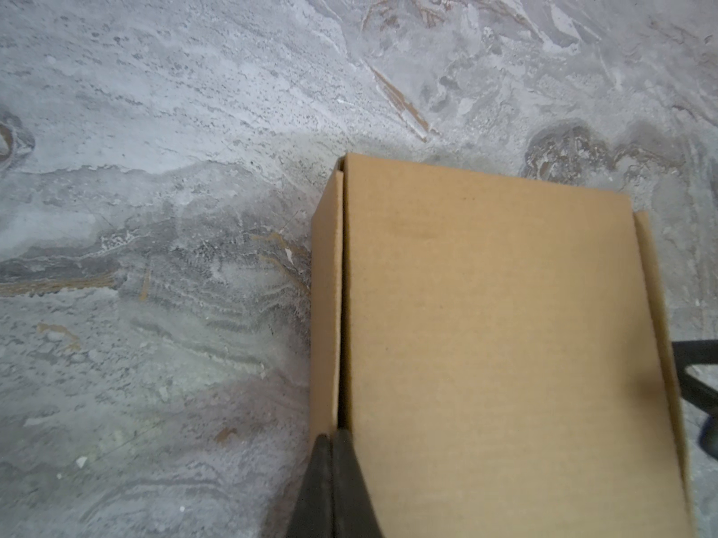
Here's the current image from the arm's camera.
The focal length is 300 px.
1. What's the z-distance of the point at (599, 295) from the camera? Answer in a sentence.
That's 0.144 meters.
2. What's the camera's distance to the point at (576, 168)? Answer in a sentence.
I'd estimate 0.246 meters.
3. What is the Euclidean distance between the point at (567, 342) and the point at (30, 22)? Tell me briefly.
approx 0.257 meters
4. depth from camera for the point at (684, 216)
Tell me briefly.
Depth: 0.296 meters.
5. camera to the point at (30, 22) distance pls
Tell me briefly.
Maybe 0.117 meters.
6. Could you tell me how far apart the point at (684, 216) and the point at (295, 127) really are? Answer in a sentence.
I'd say 0.348 meters.
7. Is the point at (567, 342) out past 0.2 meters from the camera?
No
